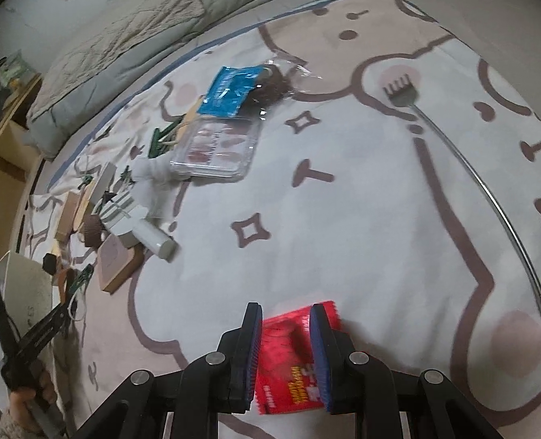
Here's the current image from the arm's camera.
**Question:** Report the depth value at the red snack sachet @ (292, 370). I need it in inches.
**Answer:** 5.0 in

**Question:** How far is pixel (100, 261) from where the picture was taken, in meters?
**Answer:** 0.246 m

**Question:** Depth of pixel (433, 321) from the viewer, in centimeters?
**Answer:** 11.2 cm

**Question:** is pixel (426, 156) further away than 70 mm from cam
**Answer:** yes

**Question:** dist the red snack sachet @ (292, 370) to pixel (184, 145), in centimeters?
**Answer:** 21.3 cm

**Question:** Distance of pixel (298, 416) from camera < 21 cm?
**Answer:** yes

